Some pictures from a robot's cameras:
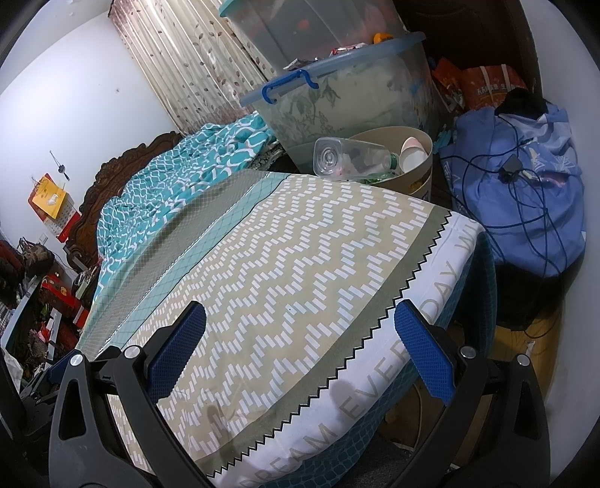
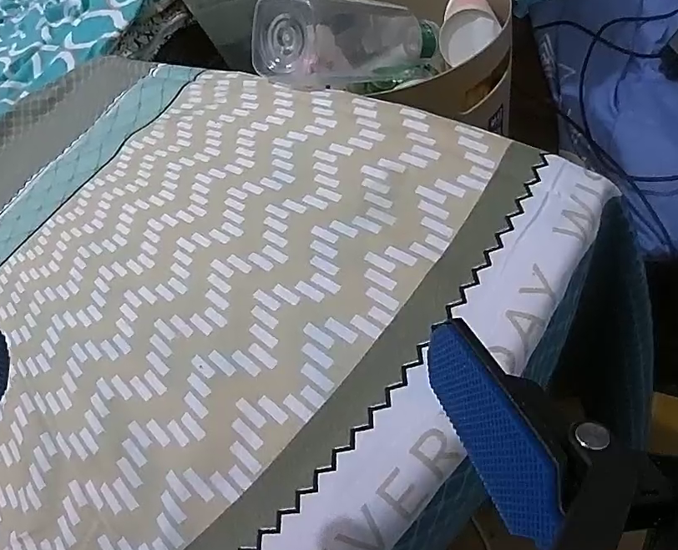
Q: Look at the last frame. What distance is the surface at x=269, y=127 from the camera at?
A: Somewhere near 31.8 cm.
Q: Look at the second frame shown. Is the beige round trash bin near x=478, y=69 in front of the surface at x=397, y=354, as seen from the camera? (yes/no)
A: No.
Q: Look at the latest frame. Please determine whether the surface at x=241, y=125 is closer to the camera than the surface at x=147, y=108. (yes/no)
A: Yes.
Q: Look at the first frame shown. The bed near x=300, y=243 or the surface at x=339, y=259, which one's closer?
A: Looks like the surface at x=339, y=259.
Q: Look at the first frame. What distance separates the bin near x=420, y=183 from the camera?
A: It's roughly 32.8 cm from the lens.
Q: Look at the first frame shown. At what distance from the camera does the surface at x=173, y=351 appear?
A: It's 7.5 cm away.
